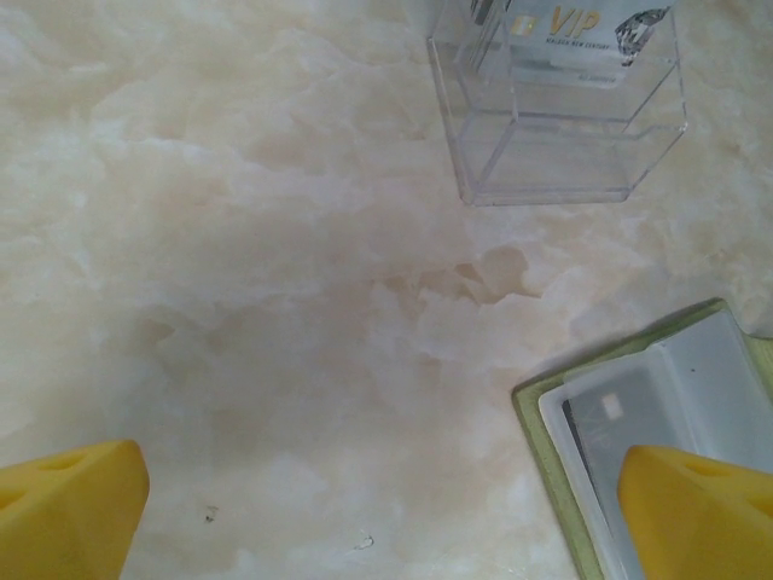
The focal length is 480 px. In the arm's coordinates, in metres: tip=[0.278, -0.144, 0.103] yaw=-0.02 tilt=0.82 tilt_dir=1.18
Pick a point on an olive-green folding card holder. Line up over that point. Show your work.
Olive-green folding card holder: pixel (538, 438)
Going straight down, the gripper lands at: (292, 454)
Error right in the picture ≈ 0.106 m
Error up in the picture ≈ 0.006 m
Picture right, in the arm's axes = (cos(yaw), sin(yaw)) = (cos(-0.02), sin(-0.02)) = (1.000, -0.020)
Picture up, in the arm's axes = (-sin(yaw), cos(yaw)) = (0.020, 1.000)
Move = error right × picture right + error up × picture up = 0.106 × (1.000, -0.020) + 0.006 × (0.020, 1.000) = (0.106, 0.004) m
New position = tip + move = (0.278, -0.144) + (0.106, 0.004) = (0.384, -0.140) m
Distance to move = √(0.106² + 0.004²) = 0.106 m
Lined up before moving (within 0.02 m)? 0.106 ≥ 0.02, so no
